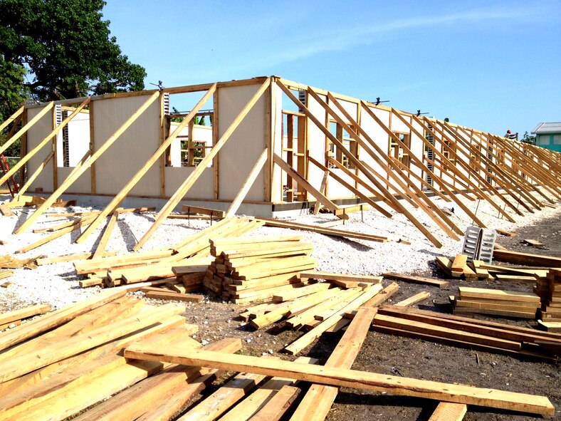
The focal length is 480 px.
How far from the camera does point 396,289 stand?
303 inches

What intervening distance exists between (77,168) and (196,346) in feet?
35.3

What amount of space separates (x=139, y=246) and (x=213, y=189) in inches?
189

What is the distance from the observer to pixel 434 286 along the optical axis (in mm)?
8156

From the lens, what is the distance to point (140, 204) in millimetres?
15430

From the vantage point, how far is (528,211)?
64.6ft

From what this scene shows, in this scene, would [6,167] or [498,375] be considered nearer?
[498,375]

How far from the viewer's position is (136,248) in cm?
943

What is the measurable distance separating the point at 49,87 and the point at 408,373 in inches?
1293

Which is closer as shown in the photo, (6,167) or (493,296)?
(493,296)

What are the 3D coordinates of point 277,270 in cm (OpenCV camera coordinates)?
(-5, 92, 744)

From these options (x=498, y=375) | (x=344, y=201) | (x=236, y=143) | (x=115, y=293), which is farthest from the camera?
(x=344, y=201)

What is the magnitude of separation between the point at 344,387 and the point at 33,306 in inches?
156

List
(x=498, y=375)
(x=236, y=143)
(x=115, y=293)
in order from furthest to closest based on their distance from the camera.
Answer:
(x=236, y=143) > (x=115, y=293) > (x=498, y=375)

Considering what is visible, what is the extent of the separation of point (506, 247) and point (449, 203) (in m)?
8.10

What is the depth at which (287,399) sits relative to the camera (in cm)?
364

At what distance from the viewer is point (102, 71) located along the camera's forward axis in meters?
31.7

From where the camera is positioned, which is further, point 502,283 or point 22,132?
point 22,132

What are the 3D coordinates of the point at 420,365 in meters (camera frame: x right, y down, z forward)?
(1.39, 1.54, 4.78)

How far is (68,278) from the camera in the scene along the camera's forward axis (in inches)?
308

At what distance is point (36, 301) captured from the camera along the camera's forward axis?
674 centimetres

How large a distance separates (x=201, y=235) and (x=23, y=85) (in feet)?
88.1

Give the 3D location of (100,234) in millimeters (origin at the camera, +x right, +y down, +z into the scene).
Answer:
(-4027, 542, 10781)
